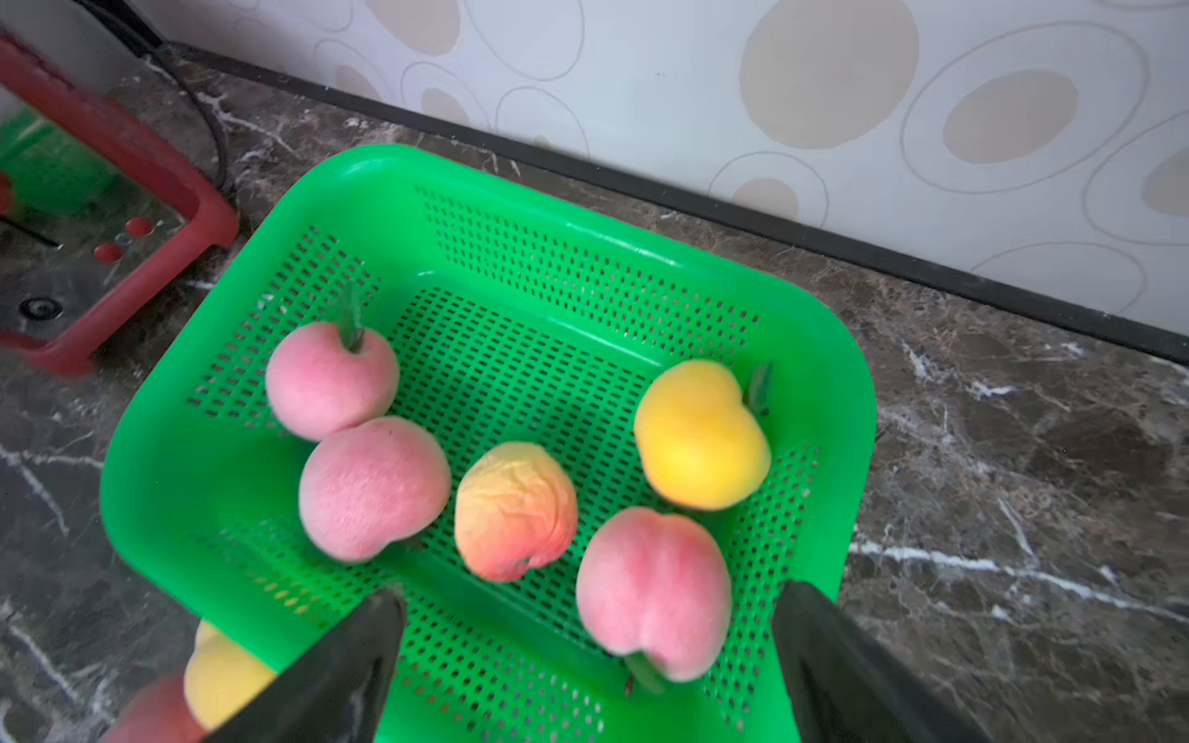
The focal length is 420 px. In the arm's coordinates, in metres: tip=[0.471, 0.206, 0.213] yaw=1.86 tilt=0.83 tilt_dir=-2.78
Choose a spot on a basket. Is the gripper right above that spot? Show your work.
Basket: at (842, 411)
Spot straight below the gripper: (610, 569)
Error right in the image ≈ 0.116 m
Error up in the image ≈ 0.070 m
Image right, in the arm's axes = (cos(yaw), sin(yaw)) = (cos(1.86), sin(1.86)) = (-0.285, 0.958)
Image up, in the arm's axes = (-sin(yaw), cos(yaw)) = (-0.958, -0.285)
Move = error right * image right + error up * image up = 0.116 * (-0.285, 0.958) + 0.070 * (-0.958, -0.285) = (-0.100, 0.091) m
Target = tip + move = (0.471, 0.206) + (-0.100, 0.091) = (0.371, 0.297) m
Length of the move = sqrt((-0.100)^2 + 0.091^2) = 0.135 m
Lined up (within 0.02 m)? 0.135 >= 0.02, so no
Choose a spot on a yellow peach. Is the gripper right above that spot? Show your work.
Yellow peach: at (698, 438)
Spot straight below the gripper: (610, 569)
Error right in the image ≈ 0.049 m
Error up in the image ≈ 0.063 m
Image right, in the arm's axes = (cos(yaw), sin(yaw)) = (cos(1.86), sin(1.86)) = (-0.285, 0.958)
Image up, in the arm's axes = (-sin(yaw), cos(yaw)) = (-0.958, -0.285)
Move = error right * image right + error up * image up = 0.049 * (-0.285, 0.958) + 0.063 * (-0.958, -0.285) = (-0.074, 0.029) m
Target = tip + move = (0.471, 0.206) + (-0.074, 0.029) = (0.397, 0.235) m
Length of the move = sqrt((-0.074)^2 + 0.029^2) = 0.079 m
Lined up (within 0.02 m)? 0.079 >= 0.02, so no
